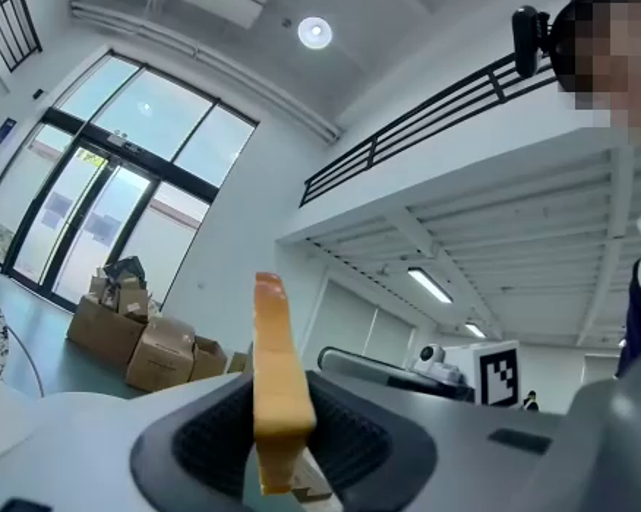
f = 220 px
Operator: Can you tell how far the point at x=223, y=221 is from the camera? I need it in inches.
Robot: ~122.9 in
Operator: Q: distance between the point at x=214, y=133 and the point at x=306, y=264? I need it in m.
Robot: ~2.933 m
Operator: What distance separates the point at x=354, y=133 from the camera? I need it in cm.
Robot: ~374.2 cm
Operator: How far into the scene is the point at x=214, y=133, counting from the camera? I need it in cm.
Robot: ~343.3 cm
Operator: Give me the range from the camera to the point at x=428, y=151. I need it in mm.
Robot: ~1734 mm
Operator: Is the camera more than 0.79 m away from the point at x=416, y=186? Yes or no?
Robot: yes
